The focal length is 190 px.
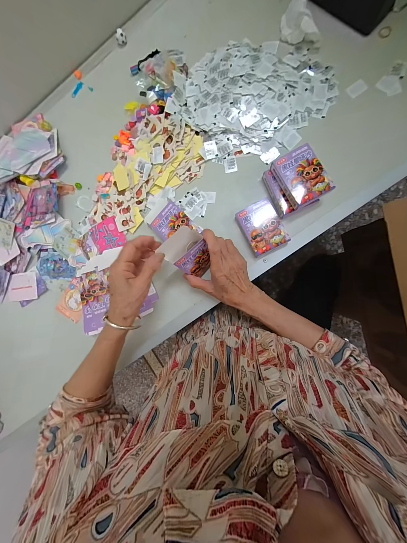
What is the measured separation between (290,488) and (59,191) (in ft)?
1.967

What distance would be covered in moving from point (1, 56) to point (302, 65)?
616 mm

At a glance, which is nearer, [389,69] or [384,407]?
[384,407]

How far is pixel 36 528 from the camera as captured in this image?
0.469ft

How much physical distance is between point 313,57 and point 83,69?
0.499 meters

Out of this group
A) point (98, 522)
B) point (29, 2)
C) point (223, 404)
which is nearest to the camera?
point (98, 522)

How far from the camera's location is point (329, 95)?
363mm

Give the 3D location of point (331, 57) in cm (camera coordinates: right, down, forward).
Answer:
(24.1, -40.2, 36.4)

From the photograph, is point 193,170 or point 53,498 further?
point 193,170

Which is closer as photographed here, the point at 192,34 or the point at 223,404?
the point at 223,404

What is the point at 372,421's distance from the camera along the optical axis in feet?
0.709

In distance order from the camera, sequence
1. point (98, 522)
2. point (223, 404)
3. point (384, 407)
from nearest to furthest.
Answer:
1. point (98, 522)
2. point (223, 404)
3. point (384, 407)

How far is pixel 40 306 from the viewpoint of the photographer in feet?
1.688

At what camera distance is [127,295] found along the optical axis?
10.50 inches

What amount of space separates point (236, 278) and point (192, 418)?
0.198 m

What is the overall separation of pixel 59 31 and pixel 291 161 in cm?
63.6

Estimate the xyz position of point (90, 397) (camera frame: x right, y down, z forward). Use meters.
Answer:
(-0.170, 0.190, 0.291)

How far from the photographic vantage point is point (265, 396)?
0.217 meters

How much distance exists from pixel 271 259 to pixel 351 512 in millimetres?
303

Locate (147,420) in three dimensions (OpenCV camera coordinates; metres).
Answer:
(-0.062, 0.166, 0.215)

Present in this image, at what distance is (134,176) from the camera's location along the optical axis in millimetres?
402

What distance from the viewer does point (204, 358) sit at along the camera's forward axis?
278mm

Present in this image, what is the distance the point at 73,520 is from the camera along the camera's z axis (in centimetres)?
14.2
